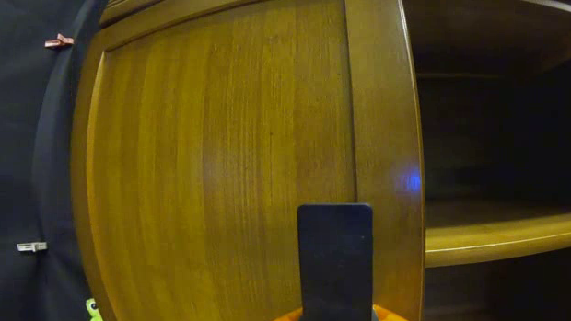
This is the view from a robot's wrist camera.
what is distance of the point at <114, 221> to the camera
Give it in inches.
Looks like 8.2in.
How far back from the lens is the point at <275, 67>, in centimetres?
The camera is 17.3cm from the point at <275, 67>.
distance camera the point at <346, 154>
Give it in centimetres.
That's 15.5cm.
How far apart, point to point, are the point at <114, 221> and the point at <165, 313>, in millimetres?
About 92mm, straight-line.
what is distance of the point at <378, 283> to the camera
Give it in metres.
Its depth is about 0.136m.
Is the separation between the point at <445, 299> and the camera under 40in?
Yes
